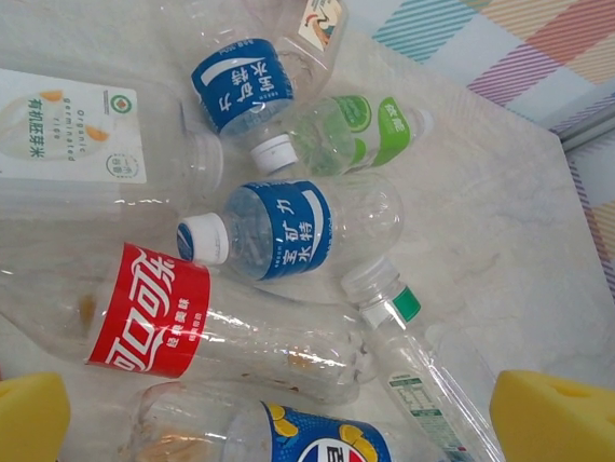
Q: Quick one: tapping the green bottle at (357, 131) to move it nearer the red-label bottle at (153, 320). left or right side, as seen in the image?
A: right
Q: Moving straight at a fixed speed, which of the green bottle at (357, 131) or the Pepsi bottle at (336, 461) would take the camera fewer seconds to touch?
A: the Pepsi bottle
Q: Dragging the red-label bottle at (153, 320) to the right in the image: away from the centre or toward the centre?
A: toward the centre
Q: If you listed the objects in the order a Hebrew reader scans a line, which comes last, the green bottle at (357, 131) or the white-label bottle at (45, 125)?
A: the white-label bottle
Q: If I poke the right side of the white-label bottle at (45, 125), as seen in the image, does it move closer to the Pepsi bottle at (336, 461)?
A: no
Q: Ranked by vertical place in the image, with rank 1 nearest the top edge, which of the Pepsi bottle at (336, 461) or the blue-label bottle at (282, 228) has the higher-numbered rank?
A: the Pepsi bottle
